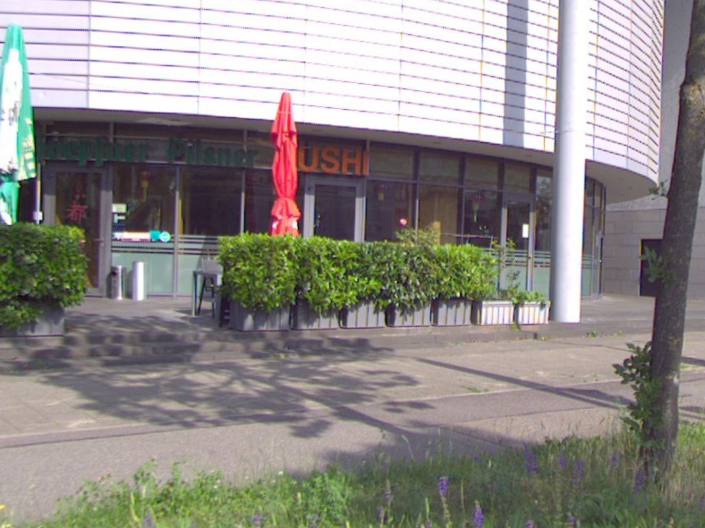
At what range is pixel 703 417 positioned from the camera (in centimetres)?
791

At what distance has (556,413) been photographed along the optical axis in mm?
7948

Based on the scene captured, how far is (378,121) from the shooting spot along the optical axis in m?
17.0

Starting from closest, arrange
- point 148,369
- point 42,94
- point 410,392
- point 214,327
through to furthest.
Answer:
point 410,392
point 148,369
point 214,327
point 42,94

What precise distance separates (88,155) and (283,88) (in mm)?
4429

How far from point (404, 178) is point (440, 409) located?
37.3 feet

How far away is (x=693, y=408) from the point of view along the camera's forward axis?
8427 millimetres

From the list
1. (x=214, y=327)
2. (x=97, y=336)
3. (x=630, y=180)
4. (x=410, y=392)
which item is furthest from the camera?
(x=630, y=180)

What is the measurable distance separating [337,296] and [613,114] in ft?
35.4

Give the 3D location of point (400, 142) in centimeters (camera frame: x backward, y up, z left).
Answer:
(-1886, 247, -104)

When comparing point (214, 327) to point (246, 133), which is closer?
point (214, 327)

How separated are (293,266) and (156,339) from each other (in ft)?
6.96

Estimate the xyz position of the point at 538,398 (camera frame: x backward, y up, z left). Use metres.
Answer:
(-8.69, -1.29, -1.85)

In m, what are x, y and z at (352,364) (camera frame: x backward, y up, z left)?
(-10.74, -1.16, -0.01)

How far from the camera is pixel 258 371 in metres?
9.95

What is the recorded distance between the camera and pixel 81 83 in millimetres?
16077

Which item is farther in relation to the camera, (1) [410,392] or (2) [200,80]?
(2) [200,80]

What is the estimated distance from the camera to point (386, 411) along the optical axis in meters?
7.86

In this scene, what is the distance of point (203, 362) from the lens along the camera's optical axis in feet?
36.3

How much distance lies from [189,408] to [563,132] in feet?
36.6

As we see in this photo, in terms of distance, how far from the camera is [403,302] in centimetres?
1408

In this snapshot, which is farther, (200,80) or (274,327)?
(200,80)

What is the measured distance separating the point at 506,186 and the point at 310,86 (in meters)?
6.03
